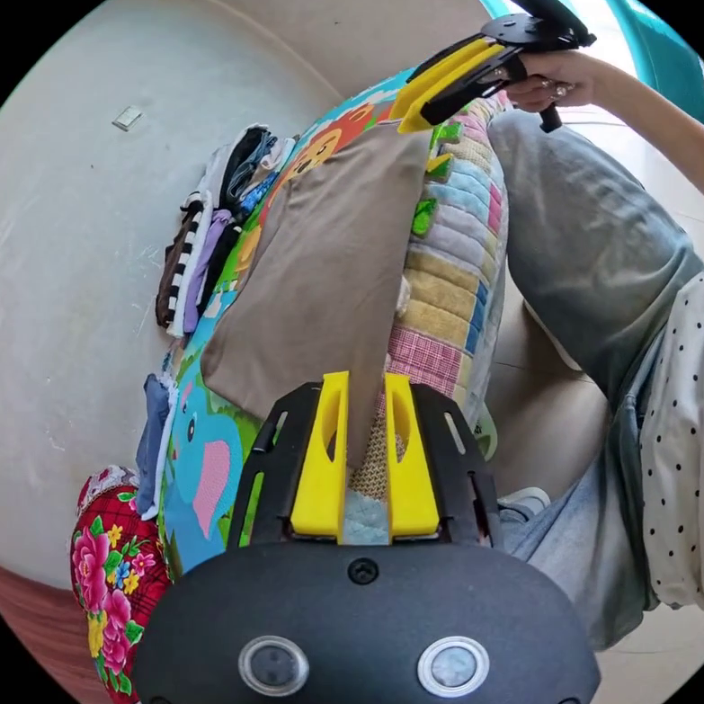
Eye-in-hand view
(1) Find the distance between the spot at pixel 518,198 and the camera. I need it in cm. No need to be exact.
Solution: Roughly 33 centimeters.
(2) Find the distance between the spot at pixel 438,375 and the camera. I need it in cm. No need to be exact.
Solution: Roughly 25 centimeters.
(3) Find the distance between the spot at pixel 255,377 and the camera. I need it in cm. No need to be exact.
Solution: Roughly 34 centimeters.
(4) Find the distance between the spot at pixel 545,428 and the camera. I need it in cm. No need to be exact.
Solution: Roughly 63 centimeters.
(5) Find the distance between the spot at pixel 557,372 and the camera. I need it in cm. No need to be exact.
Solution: Roughly 67 centimeters.
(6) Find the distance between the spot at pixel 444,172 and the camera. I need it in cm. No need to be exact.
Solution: Roughly 26 centimeters.
